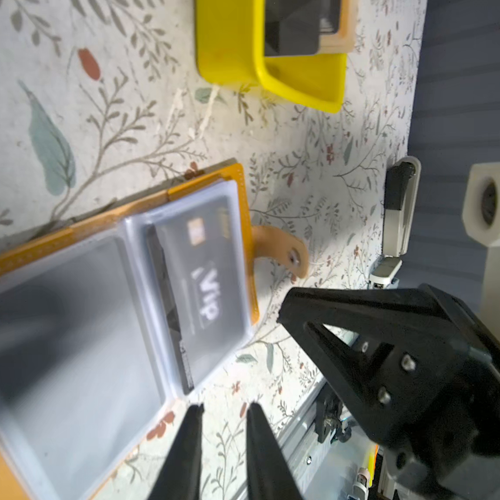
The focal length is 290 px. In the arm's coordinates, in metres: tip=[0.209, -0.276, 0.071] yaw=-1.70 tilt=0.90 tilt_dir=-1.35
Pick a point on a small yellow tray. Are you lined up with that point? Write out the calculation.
Small yellow tray: at (227, 64)
Going straight down, the gripper lands at: (131, 366)
Error right in the picture ≈ 0.042 m
Error up in the picture ≈ 0.117 m
Picture right, in the arm's axes = (cos(yaw), sin(yaw)) = (cos(-1.70), sin(-1.70)) = (-0.129, -0.992)
Picture up, in the arm's axes = (-sin(yaw), cos(yaw)) = (0.992, -0.129)
Move = error right × picture right + error up × picture up = 0.042 × (-0.129, -0.992) + 0.117 × (0.992, -0.129) = (0.111, -0.057) m
Target = tip + move = (0.209, -0.276) + (0.111, -0.057) = (0.320, -0.333) m
Distance to move = √(0.111² + (-0.057)²) = 0.125 m
Lined up (within 0.02 m)? 0.125 ≥ 0.02, so no
